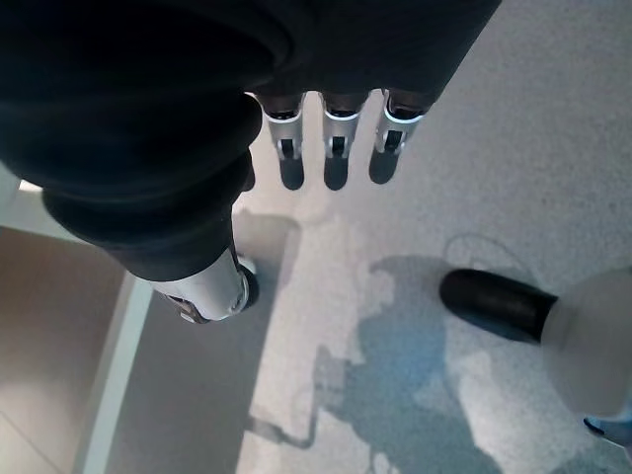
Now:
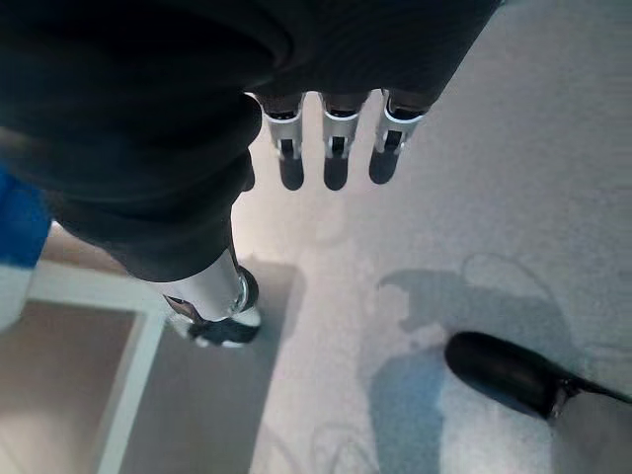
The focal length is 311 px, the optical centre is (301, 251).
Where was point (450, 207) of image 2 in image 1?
[446, 146]
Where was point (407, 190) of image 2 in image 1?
hidden
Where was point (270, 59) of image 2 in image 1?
on the gripper
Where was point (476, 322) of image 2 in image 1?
[470, 259]
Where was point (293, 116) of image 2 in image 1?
on the gripper
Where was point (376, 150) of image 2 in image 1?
on the gripper
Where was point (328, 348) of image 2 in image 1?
[325, 293]
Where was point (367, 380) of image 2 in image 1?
[364, 321]
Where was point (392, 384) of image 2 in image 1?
[388, 323]
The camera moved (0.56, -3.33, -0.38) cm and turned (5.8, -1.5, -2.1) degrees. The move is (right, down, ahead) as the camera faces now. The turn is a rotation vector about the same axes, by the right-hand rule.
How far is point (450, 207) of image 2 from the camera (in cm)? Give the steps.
Match in image 1: (446, 146)
Lens distortion: small
Without the rotation = (446, 146) rotated by (-5.8, 1.5, 2.1) degrees = (455, 184)
Shift in y = 184 − 207 = -23 px
Pixels from centre = 184 − 251 = -67 px
Depth = (focal length × move down − pixels from centre × move ahead) ÷ shift = (311 × (-3.33) − (-67) × (-0.38)) ÷ (-23) = (-1035.63 − 25.46) ÷ (-23) = -1061.09 ÷ (-23) = 46.1 cm
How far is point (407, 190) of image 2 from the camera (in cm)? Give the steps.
Match in image 1: hidden, so can't triangulate
Estimated depth ≈ 49.9 cm
